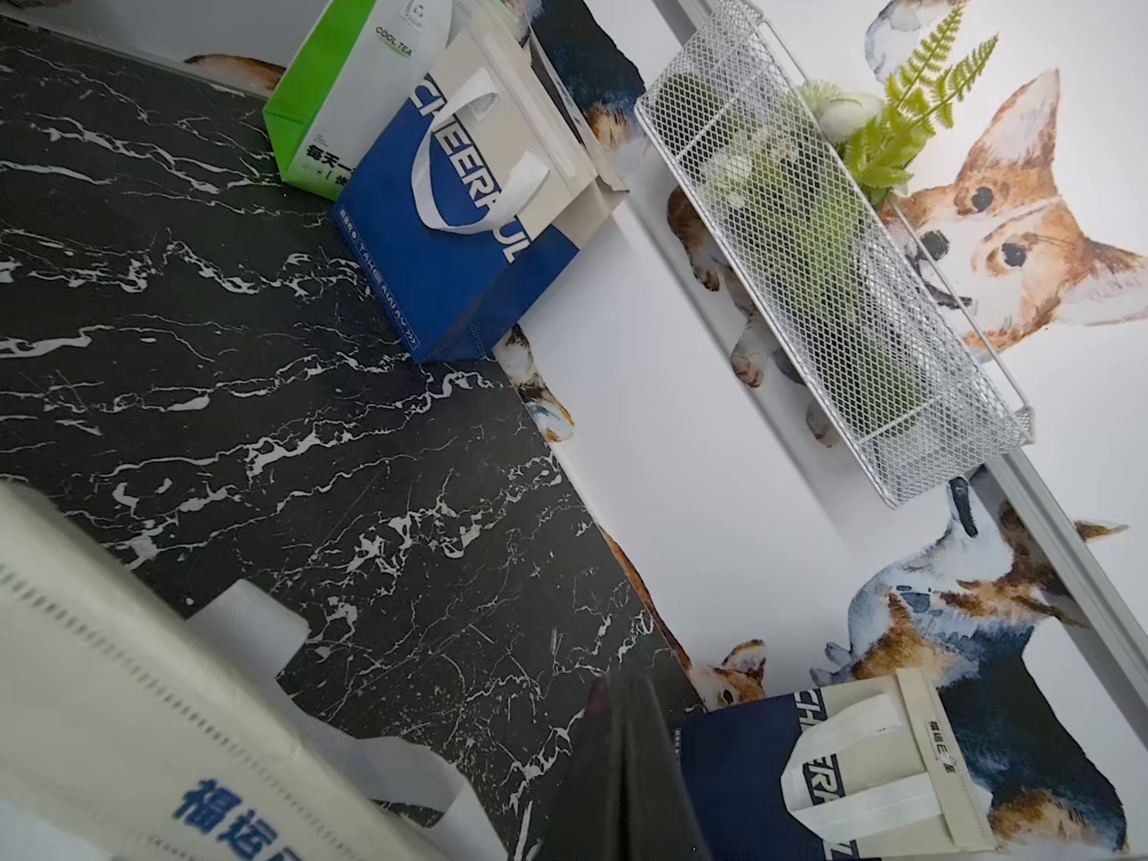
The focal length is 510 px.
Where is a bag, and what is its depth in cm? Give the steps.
Position in the image: (477, 149)
Edges: (381, 301), (560, 94)
Size in pixels = √((560 - 381)² + (301 - 94)²) = 274 px
True size ≈ 26.8 cm
Depth = focal length × true size / size in pixels = 510 × 26.8 / 274 = 49.9 cm
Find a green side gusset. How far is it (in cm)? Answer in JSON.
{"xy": [300, 95], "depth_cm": 51.9}
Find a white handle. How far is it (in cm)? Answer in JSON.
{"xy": [528, 174], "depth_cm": 46.0}
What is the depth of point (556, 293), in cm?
64.9
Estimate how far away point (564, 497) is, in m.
0.626
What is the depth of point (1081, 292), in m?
0.438
